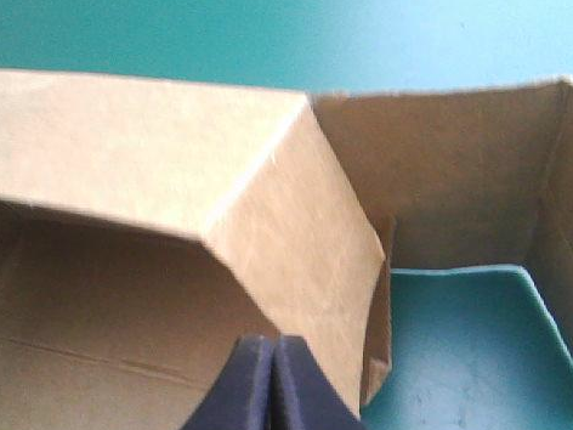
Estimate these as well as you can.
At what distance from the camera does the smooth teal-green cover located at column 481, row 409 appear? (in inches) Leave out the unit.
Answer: 13.6
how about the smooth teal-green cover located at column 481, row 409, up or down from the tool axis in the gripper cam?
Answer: down
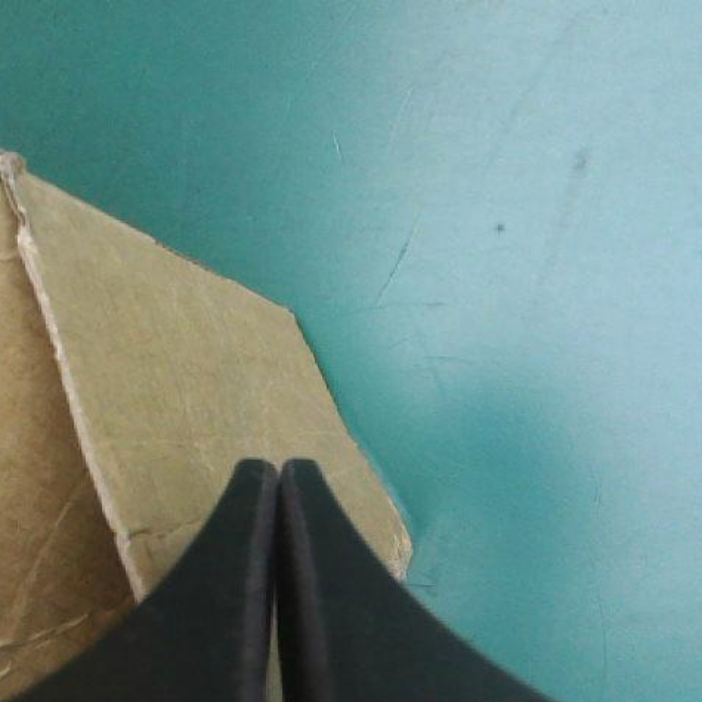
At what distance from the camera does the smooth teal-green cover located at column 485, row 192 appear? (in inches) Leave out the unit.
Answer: 11.1
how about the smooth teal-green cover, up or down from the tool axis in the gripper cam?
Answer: up
